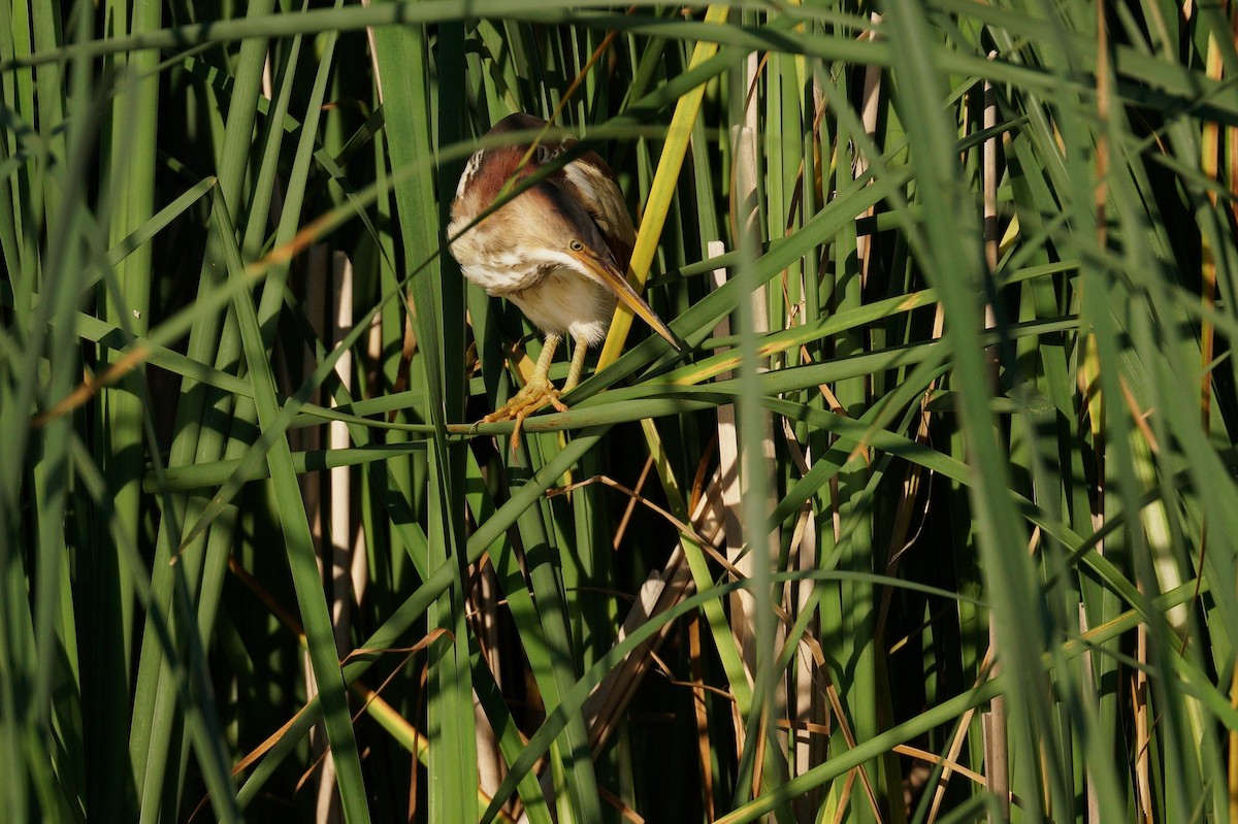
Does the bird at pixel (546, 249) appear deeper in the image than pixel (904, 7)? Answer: yes
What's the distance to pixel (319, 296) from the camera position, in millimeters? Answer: From where the picture was taken, pixel (319, 296) is about 550 mm away.
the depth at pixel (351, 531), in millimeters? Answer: From where the picture was taken, pixel (351, 531) is about 551 mm away.
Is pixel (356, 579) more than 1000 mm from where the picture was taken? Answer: no
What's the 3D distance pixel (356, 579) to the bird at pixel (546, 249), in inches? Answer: Measured point to point, pixel (356, 579) and the bird at pixel (546, 249) are 5.7 in apart.
